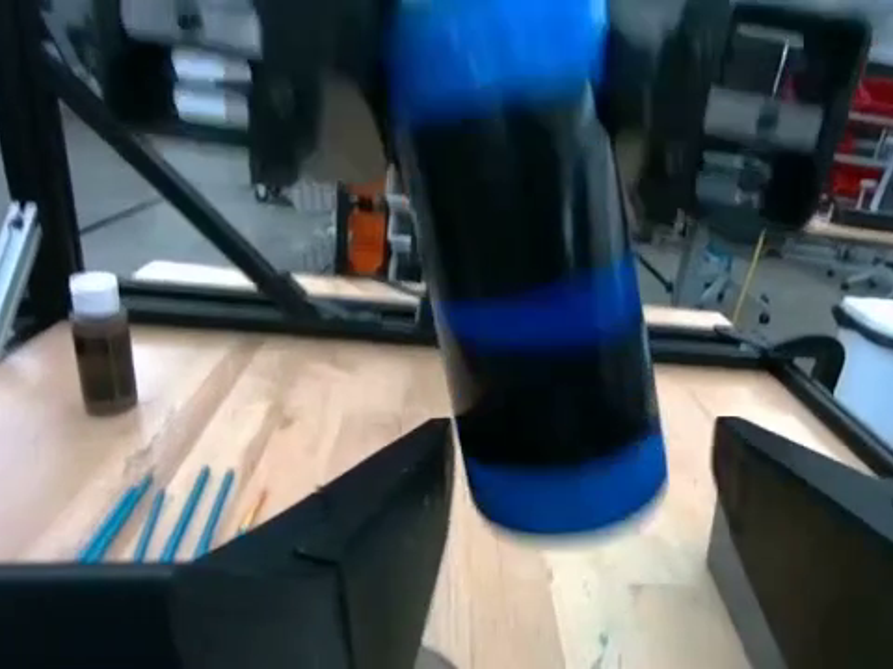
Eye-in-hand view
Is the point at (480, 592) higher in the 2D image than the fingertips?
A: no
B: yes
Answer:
A
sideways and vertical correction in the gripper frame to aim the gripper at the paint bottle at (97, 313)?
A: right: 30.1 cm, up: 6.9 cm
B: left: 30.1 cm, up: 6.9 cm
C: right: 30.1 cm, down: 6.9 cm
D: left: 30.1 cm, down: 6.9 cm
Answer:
D
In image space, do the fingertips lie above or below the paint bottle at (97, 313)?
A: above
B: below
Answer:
B
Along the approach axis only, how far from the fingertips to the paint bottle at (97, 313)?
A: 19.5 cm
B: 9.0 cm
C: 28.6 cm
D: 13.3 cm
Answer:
C
